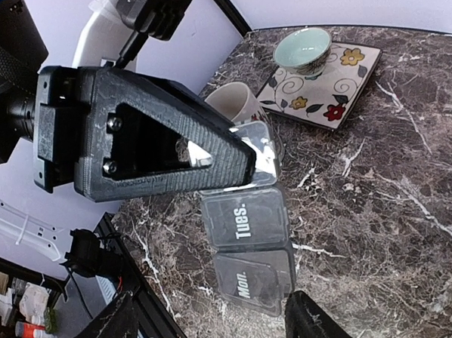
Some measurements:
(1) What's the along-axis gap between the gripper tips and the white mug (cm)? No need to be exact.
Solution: 34
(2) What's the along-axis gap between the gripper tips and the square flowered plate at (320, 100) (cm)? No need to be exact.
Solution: 37
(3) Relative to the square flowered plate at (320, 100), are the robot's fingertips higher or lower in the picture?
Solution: lower
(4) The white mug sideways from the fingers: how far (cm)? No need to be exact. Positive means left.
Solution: -3
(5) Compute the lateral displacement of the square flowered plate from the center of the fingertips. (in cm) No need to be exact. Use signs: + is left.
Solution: -19
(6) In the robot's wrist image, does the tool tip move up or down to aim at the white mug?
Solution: up
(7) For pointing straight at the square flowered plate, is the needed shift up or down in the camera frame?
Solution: up
